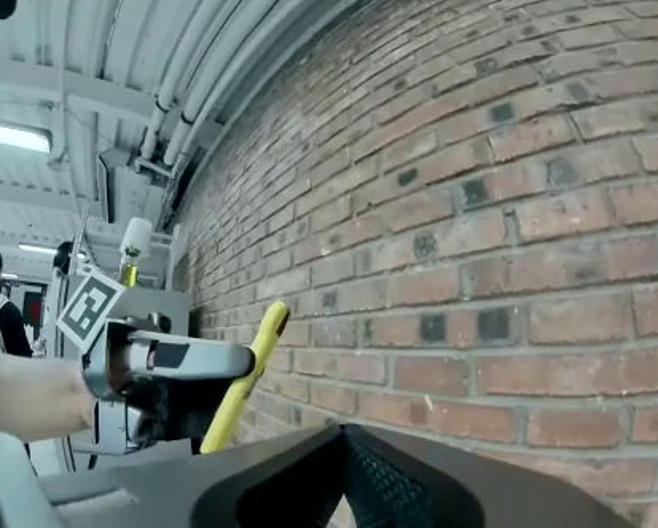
Any idea how far the point at x=338, y=109 is from the point at x=236, y=126?
a: 1.35 m
b: 1.96 m
c: 0.93 m
Answer:
c: 0.93 m
What's the distance between the point at x=204, y=434 and the point at x=247, y=469?
a: 0.05 m
b: 0.37 m
c: 0.19 m
d: 0.10 m
Answer:
c: 0.19 m
In this picture, how far from the camera is the point at x=152, y=137?
a: 1.90 m
b: 1.28 m
c: 2.82 m
Answer:
b: 1.28 m
distance from the point at x=152, y=137 to the point at x=207, y=126?
a: 0.49 m
b: 0.28 m
Answer:
a: 0.49 m
Is it the case that the point at x=196, y=224 is closer to the camera than the point at x=338, y=109?
a: No
b: Yes
Answer:
a: No
